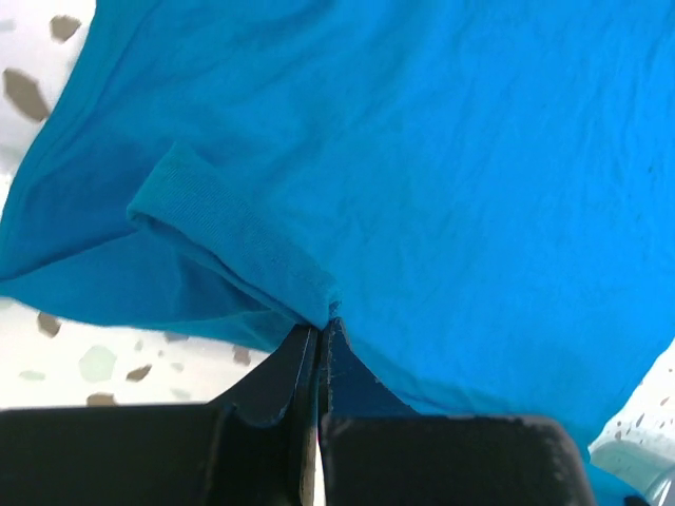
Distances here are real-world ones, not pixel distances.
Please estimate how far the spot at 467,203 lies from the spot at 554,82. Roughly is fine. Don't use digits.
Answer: Eleven centimetres
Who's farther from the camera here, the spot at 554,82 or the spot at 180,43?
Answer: The spot at 554,82
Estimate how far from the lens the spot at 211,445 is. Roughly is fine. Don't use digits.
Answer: Three centimetres
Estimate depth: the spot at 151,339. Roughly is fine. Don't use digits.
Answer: Twenty-three centimetres
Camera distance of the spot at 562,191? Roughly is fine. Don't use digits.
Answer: Thirty-four centimetres
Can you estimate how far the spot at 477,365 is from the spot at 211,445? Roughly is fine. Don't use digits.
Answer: Thirty-six centimetres
